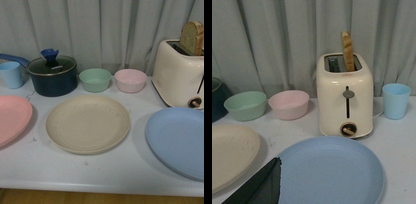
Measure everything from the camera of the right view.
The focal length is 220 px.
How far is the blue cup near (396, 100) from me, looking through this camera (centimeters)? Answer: 54.7
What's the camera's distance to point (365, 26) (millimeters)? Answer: 570
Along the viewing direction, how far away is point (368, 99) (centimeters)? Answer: 47.4
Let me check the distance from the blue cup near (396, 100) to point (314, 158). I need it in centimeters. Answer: 26.4
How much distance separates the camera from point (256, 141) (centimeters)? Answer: 52.0
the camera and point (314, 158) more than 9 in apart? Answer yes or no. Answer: Yes.
